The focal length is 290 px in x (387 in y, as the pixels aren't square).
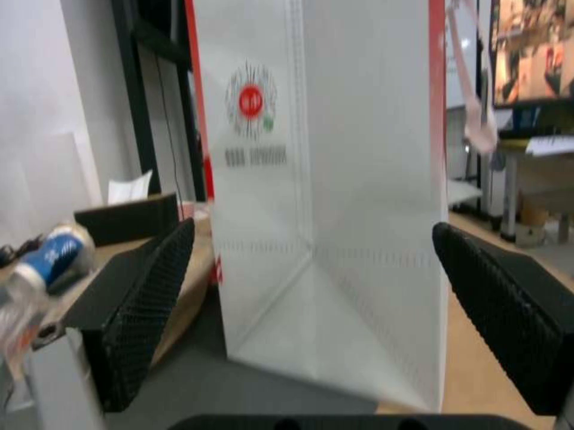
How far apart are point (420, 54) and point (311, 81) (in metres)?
0.069

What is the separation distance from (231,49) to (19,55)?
2.843ft

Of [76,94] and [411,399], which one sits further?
[76,94]

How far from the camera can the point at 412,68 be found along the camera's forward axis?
6.63 inches

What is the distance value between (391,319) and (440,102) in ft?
0.362

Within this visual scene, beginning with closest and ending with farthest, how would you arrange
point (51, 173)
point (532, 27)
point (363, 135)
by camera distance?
1. point (363, 135)
2. point (51, 173)
3. point (532, 27)

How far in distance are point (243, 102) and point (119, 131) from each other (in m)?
0.850

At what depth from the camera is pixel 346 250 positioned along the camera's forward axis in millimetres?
208

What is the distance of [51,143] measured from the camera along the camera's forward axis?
74.0cm

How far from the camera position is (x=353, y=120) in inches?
7.51

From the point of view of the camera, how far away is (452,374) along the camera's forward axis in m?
0.229

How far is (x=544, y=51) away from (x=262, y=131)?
1.234 m

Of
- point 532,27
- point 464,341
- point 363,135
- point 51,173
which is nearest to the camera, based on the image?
point 363,135

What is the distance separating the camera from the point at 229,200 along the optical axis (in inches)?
9.75

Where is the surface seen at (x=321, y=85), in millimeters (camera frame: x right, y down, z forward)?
(23, -67, 197)

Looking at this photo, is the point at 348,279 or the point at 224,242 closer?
the point at 348,279

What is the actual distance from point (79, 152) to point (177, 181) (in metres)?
0.433

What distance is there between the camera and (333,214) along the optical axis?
20.8 centimetres

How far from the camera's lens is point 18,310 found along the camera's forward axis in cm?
22.8

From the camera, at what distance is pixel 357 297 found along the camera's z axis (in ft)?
0.690

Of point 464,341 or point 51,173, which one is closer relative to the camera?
point 464,341

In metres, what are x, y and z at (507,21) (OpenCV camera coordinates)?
(0.781, -0.519, 1.015)

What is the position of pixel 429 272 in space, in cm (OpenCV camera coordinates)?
(9.0, 2.7, 18.4)
